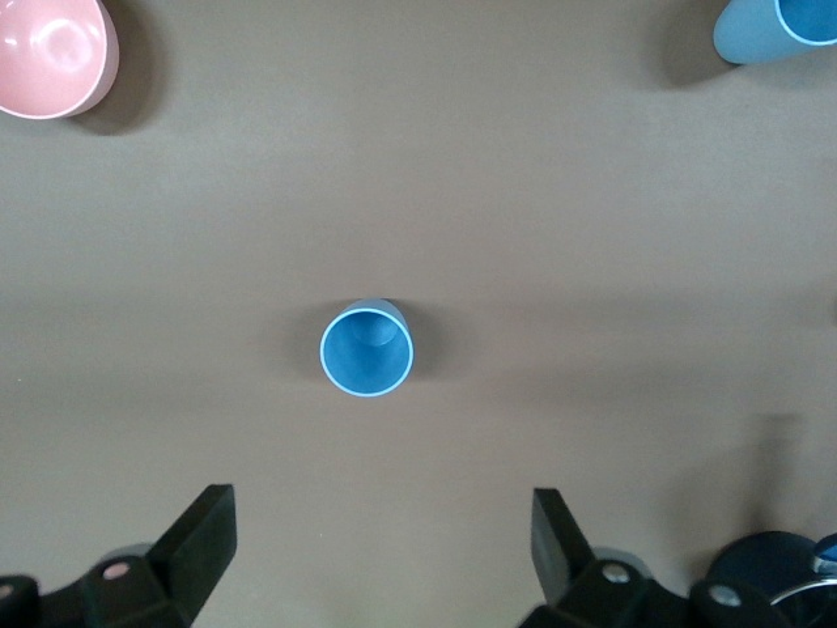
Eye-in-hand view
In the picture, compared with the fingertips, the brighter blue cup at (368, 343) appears higher.
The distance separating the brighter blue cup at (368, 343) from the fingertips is 14 inches.
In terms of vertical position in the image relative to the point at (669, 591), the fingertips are further up.
